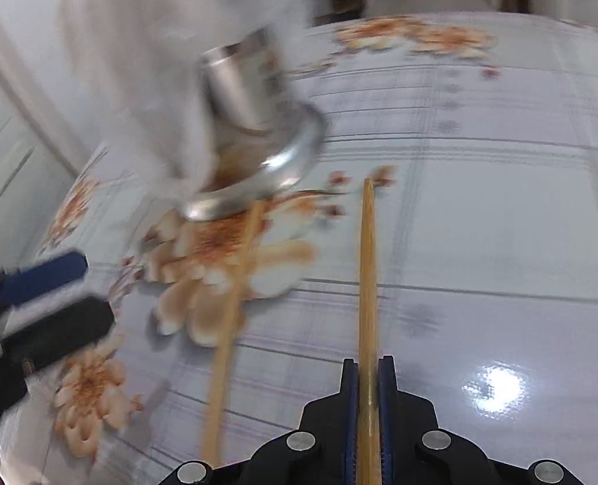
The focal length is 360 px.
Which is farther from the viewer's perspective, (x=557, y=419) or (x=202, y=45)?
(x=202, y=45)

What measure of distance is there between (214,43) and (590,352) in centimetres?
19.2

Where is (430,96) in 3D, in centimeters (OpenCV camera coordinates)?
(8.2, -10.1, 21.4)

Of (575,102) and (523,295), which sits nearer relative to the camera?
(523,295)

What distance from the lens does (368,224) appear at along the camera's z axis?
0.531 feet

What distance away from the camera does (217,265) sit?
187mm

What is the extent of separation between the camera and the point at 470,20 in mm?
278

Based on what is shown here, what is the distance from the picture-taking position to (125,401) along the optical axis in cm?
15.8

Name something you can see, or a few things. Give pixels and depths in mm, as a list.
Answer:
- table (567,228): 123 mm

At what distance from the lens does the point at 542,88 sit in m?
0.185

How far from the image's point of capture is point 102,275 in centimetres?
23.4

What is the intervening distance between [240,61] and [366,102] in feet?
0.343

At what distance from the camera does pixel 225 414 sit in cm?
13.3

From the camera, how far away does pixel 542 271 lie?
11.7 cm

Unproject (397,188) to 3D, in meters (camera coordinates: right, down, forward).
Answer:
(0.048, -0.028, 0.172)

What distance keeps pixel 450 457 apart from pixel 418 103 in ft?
0.686

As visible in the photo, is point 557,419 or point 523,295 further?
point 523,295
